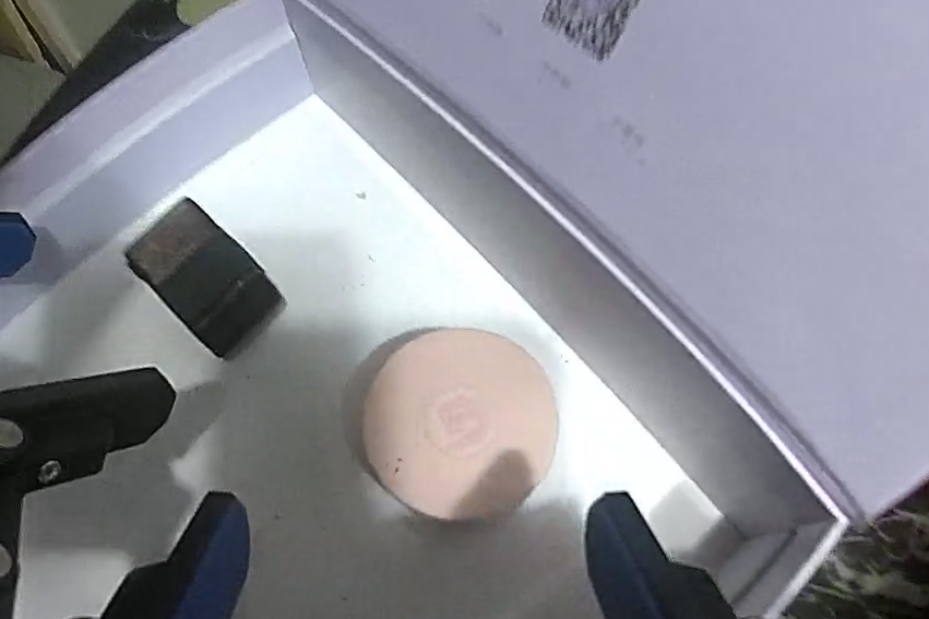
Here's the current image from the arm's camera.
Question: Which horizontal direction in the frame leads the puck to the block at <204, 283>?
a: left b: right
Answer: a

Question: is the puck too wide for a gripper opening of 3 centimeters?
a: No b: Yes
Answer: b

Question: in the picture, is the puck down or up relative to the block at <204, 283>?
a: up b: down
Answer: b

